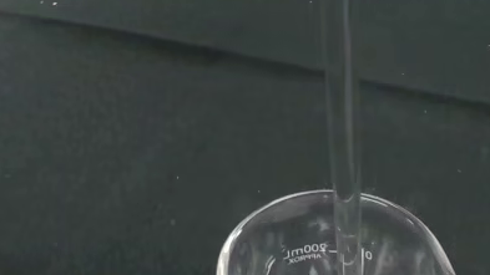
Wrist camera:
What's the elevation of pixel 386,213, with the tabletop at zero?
9.5 cm
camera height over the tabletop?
27.2 cm
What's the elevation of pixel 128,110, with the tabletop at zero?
0.0 cm
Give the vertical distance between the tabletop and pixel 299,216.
9.1 cm
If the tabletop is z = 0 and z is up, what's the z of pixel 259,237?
9.0 cm
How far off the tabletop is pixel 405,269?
7.9 cm
